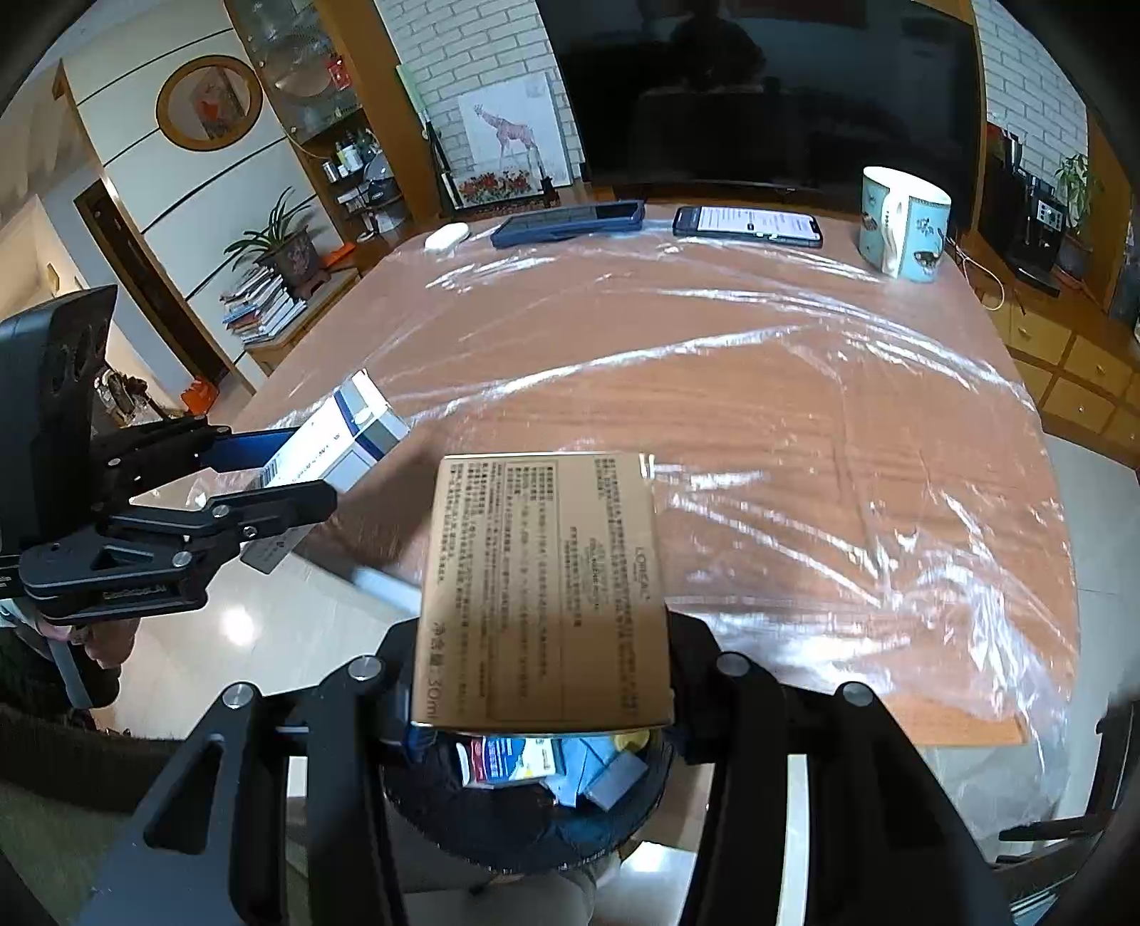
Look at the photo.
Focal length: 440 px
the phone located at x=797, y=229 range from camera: 31 centimetres
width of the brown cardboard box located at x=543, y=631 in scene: 4 centimetres
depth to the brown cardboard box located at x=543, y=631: 7 centimetres
